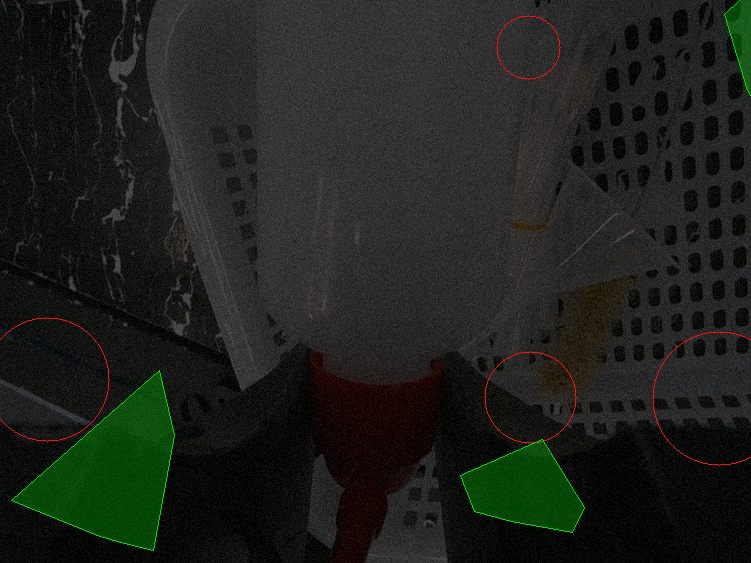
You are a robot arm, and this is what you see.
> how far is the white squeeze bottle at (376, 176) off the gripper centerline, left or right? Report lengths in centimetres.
right 0.1 cm
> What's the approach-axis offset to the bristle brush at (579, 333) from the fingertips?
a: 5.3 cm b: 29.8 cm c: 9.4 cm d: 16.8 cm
a
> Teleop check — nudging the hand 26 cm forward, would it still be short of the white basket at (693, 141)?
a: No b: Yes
a
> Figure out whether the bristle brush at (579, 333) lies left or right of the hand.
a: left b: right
b
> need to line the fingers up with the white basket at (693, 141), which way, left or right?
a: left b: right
b
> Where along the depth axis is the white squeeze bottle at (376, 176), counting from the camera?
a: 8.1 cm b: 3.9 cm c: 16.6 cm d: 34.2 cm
a
